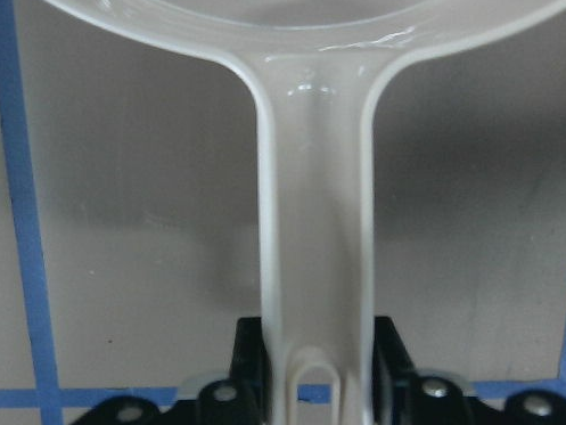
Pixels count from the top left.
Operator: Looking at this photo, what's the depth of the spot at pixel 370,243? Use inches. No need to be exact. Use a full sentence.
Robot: Seen from the camera, the spot at pixel 370,243 lies at a depth of 6 inches.
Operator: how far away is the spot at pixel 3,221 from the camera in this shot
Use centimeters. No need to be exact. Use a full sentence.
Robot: The estimated depth of the spot at pixel 3,221 from the camera is 21 centimeters.
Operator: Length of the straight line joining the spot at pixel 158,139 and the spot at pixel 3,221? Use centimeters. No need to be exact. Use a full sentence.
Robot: A straight line from the spot at pixel 158,139 to the spot at pixel 3,221 would be 7 centimeters long.
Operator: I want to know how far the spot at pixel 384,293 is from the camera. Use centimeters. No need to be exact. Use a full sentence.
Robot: Seen from the camera, the spot at pixel 384,293 lies at a depth of 23 centimeters.
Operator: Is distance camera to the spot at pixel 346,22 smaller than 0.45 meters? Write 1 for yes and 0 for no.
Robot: 1
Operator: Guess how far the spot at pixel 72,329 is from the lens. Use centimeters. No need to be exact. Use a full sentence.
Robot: The spot at pixel 72,329 has a depth from the camera of 23 centimeters.
